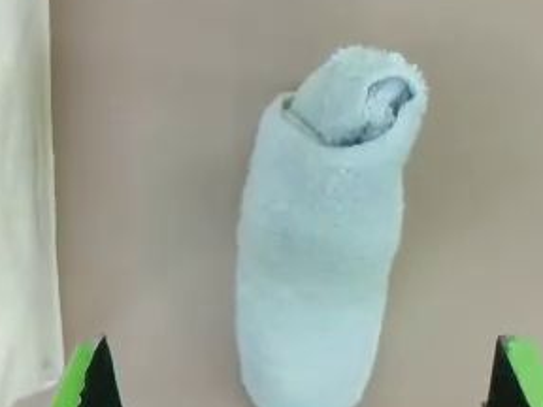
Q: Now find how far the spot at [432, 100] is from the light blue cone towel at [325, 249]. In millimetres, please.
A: Straight line: 175 millimetres.
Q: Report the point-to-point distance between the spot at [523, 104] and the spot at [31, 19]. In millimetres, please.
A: About 284 millimetres, straight-line.
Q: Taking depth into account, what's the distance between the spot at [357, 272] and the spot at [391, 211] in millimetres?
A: Roughly 33 millimetres.
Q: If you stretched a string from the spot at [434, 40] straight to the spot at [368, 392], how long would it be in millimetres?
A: Looks like 210 millimetres.
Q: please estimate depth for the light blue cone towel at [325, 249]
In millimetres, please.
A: Roughly 235 millimetres.
